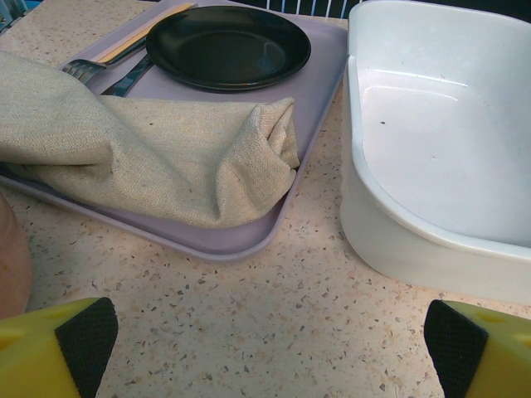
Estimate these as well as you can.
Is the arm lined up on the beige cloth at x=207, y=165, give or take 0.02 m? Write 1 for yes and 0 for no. 0
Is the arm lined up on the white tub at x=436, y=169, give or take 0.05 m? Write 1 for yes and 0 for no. 0
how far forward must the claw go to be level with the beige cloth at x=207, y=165 Looks like 11.2 cm.
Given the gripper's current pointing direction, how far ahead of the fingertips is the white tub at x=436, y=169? Roughly 15.6 cm ahead of the tips.
